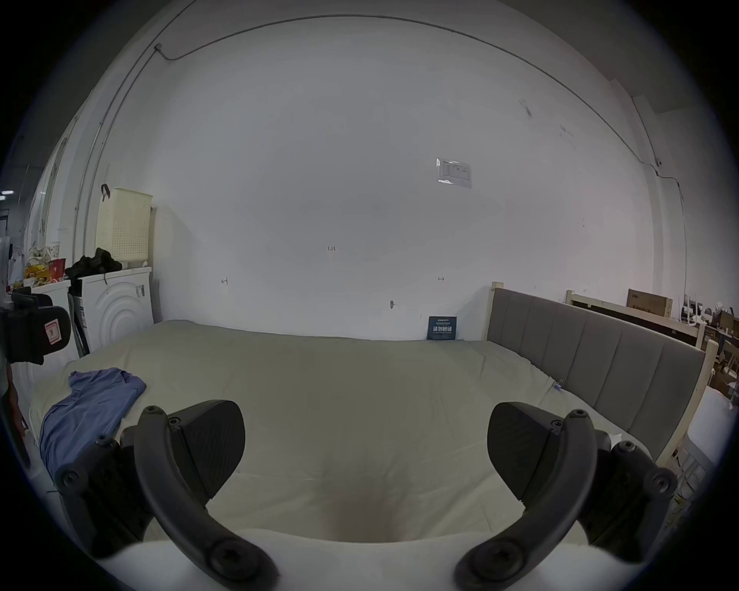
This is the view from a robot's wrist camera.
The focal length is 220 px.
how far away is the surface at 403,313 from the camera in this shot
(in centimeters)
119.7cm
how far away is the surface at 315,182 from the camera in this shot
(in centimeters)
106.3cm
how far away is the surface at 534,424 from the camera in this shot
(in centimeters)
5.3cm
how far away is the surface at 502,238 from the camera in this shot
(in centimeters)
116.8cm
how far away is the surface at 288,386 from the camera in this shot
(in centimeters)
62.2cm
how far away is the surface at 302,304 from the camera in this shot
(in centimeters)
115.3cm
